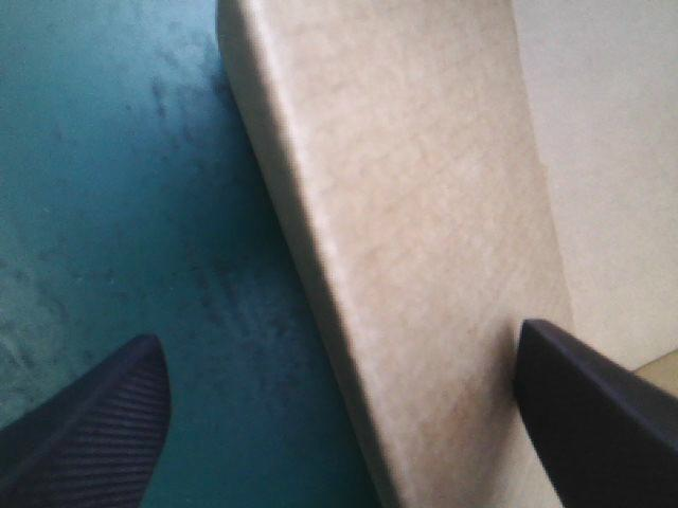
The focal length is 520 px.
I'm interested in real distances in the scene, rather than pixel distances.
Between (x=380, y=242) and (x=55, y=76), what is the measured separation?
0.118 m

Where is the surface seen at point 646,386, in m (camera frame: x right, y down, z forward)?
(0.051, 0.026, 0.086)

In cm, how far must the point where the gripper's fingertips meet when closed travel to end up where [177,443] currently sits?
9.3

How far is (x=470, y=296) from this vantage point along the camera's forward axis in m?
0.114

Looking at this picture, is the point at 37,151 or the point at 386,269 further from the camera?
the point at 37,151

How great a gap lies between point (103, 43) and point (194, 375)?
109 mm

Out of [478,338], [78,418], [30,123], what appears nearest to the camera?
[78,418]

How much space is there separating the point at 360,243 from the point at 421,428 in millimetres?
36

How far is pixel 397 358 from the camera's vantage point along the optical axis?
0.091 m

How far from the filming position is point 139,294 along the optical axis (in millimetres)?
170

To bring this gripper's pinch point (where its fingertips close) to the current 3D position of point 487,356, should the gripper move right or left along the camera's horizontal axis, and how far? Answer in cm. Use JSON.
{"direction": "right", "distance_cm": 3.2}

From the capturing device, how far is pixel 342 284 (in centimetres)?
8.1

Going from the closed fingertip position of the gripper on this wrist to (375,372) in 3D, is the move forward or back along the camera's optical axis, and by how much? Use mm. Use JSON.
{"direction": "back", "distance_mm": 35}

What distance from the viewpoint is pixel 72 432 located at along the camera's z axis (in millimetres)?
80

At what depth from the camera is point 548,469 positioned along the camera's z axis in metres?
0.106

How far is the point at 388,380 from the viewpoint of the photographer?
0.290ft

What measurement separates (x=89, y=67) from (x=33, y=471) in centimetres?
12.0

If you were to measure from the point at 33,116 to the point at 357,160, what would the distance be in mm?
114

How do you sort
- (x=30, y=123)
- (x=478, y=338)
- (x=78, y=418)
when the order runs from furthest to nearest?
(x=30, y=123) > (x=478, y=338) > (x=78, y=418)

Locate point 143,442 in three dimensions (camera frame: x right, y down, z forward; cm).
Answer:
(-3.8, 4.3, 10.5)

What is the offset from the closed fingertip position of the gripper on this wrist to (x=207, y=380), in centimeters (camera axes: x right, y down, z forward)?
(-4.5, 2.1, 6.0)

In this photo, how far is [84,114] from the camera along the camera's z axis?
0.512 ft

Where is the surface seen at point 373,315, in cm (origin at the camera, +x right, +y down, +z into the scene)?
(0.6, 1.5, 8.7)

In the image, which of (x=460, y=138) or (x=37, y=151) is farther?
(x=37, y=151)

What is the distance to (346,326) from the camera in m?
0.083
